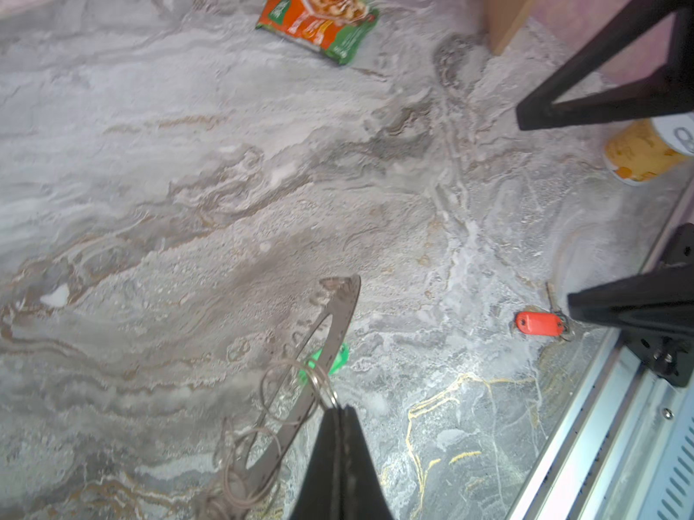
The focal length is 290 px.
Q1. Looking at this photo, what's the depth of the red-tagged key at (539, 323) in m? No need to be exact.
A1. 0.31 m.

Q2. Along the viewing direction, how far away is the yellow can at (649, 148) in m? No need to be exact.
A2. 0.36 m.

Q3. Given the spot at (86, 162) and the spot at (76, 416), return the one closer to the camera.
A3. The spot at (76, 416).

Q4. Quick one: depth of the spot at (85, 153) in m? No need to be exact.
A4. 0.29 m.

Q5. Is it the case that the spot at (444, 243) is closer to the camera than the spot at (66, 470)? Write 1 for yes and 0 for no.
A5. 0

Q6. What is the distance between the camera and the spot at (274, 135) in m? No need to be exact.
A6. 0.33 m.

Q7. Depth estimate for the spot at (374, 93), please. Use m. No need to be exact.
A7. 0.37 m.

